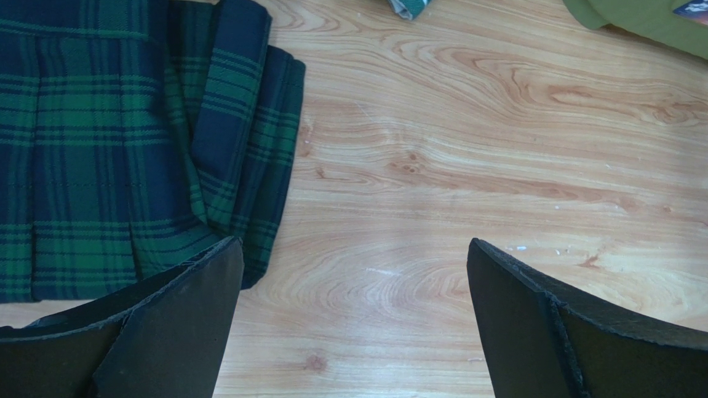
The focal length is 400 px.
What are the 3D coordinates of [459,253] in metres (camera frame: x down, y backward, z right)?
(0.046, -0.332, 0.088)

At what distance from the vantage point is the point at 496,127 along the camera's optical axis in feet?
1.17

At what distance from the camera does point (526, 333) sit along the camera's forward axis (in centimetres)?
9.7

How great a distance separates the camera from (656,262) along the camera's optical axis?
0.38 meters

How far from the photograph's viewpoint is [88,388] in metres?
0.06

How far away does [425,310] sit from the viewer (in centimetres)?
31.8

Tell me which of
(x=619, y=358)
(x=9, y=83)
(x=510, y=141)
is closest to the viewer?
(x=619, y=358)

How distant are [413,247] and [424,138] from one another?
0.09m

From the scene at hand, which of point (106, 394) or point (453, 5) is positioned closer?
point (106, 394)

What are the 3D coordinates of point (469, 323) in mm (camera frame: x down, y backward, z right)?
(103, -326, 95)

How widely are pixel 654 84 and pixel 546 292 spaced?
439mm

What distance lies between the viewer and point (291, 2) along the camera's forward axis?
12.64 inches

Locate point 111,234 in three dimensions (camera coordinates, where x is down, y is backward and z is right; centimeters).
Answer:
(2.1, -23.1, -14.1)

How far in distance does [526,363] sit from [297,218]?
0.22m

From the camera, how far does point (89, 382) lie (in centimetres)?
6.4

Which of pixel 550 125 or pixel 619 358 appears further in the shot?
pixel 550 125

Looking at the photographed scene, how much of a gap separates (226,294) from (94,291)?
0.521 ft

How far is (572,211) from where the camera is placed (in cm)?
36.5

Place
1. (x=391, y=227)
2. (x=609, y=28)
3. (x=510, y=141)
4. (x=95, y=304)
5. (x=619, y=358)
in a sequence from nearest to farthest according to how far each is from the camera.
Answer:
1. (x=619, y=358)
2. (x=95, y=304)
3. (x=391, y=227)
4. (x=510, y=141)
5. (x=609, y=28)

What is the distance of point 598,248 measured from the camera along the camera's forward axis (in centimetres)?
36.8

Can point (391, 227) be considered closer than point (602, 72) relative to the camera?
Yes

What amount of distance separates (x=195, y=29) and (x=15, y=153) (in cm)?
13.2

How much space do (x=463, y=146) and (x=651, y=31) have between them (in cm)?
21.9
